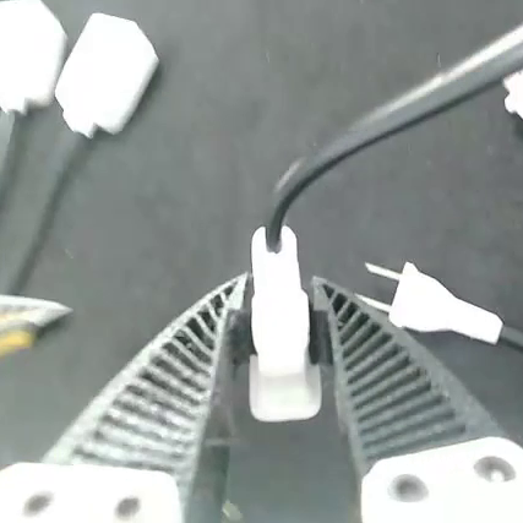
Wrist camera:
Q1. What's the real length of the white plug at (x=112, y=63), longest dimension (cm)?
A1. 6.2

